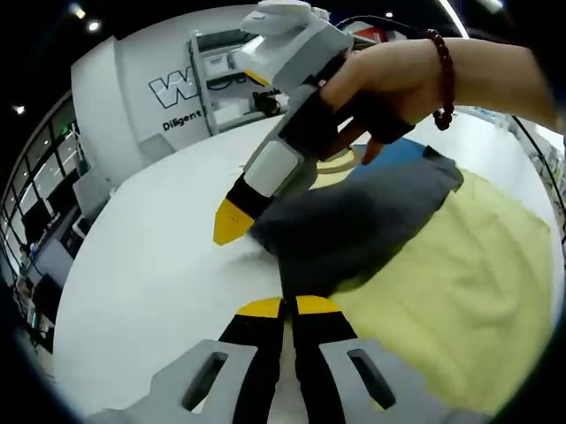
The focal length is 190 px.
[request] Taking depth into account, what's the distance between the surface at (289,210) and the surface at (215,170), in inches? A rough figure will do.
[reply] about 10 in
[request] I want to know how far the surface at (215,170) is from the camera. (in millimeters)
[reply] about 376 mm
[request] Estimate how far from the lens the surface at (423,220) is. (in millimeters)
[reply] about 148 mm
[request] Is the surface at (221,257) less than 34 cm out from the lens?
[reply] yes
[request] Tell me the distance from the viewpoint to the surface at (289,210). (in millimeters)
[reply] about 190 mm
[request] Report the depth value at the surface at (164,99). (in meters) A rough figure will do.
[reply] about 1.66 m
